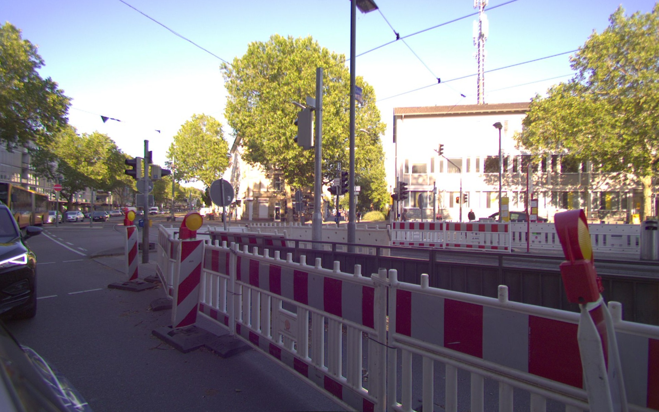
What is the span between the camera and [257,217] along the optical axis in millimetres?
53823

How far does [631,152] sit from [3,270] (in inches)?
1532

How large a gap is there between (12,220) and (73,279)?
8.42ft

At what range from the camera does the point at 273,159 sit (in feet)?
134

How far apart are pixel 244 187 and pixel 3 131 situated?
30637mm

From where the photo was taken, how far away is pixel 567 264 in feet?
31.9

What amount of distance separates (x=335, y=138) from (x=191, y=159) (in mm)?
33082

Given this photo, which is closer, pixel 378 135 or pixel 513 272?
pixel 513 272

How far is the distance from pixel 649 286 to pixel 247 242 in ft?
26.9

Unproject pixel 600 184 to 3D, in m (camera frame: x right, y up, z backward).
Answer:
(27.91, 2.04, -34.65)

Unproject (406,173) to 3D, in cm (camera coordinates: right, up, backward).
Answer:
(1059, 392, -4413)

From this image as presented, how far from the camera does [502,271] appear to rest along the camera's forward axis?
8783 millimetres

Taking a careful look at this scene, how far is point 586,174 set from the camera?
35.0 metres

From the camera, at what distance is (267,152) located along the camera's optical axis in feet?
118

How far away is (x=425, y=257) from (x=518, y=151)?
30336 millimetres

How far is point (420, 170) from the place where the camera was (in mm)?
43839

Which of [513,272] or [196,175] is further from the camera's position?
[196,175]

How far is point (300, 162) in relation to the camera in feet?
133

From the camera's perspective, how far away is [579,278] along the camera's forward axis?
791cm

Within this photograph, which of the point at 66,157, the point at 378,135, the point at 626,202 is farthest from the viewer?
the point at 66,157

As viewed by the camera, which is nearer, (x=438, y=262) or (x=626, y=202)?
(x=438, y=262)

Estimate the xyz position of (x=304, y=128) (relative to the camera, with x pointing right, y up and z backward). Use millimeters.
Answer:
(-303, 1148, -5328)

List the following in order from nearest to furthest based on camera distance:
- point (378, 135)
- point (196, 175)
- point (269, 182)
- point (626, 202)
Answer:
point (626, 202), point (378, 135), point (269, 182), point (196, 175)
